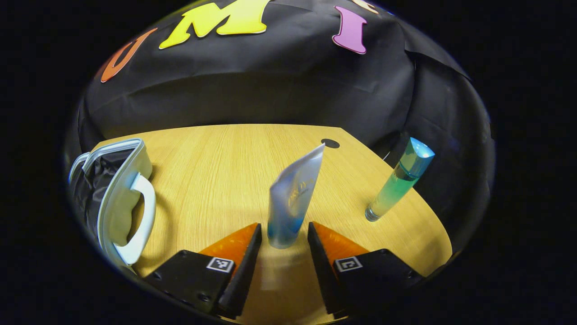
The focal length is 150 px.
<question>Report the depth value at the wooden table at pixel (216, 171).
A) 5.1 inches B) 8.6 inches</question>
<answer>B) 8.6 inches</answer>
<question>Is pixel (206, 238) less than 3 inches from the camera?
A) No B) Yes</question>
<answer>A) No</answer>
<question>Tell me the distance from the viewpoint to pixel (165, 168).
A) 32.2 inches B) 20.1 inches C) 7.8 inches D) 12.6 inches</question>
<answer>C) 7.8 inches</answer>
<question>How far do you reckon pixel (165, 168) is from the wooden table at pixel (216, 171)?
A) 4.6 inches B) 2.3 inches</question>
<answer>A) 4.6 inches</answer>
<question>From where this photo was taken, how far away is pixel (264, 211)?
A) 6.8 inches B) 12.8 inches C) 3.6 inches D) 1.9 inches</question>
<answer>A) 6.8 inches</answer>
